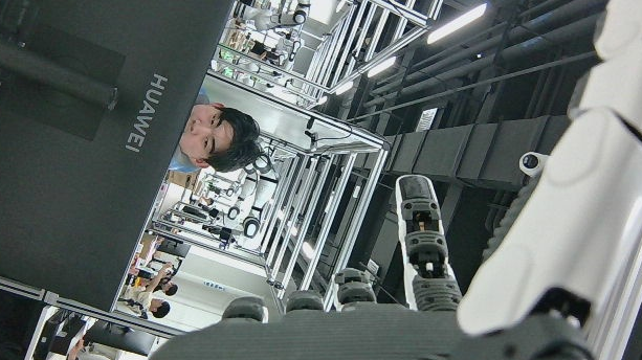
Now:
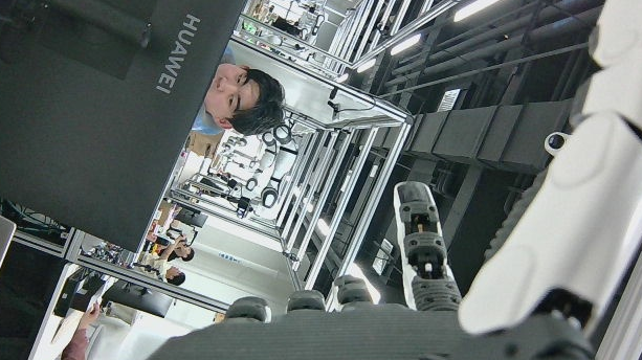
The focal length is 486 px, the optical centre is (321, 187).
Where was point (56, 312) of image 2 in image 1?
[35, 357]
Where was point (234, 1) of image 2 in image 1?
[201, 58]
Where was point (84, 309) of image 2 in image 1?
[64, 352]
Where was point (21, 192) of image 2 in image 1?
out of view
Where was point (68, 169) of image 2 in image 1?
[38, 231]
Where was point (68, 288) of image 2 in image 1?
[47, 331]
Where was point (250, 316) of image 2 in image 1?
on the gripper
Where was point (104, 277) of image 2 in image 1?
[84, 318]
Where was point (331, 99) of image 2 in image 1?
[308, 129]
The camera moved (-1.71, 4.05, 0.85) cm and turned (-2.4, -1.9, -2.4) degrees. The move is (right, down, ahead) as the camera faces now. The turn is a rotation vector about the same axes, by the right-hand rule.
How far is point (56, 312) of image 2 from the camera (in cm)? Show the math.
Same point in image 1: (35, 357)
Lens distortion: small
Corrected for the turn = (35, 357) rotated by (2.4, 1.9, 2.4) degrees = (54, 320)
Disparity in y = 320 − 312 = 8 px, too small to triangulate
Depth by eye ≈ 215.3 cm
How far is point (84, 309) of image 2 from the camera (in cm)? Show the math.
Same point in image 1: (64, 352)
Lens distortion: small
Corrected for the turn = (64, 352) rotated by (2.4, 1.9, 2.4) degrees = (81, 317)
Disparity in y = 317 − 309 = 8 px, too small to triangulate
Depth by eye ≈ 217.7 cm
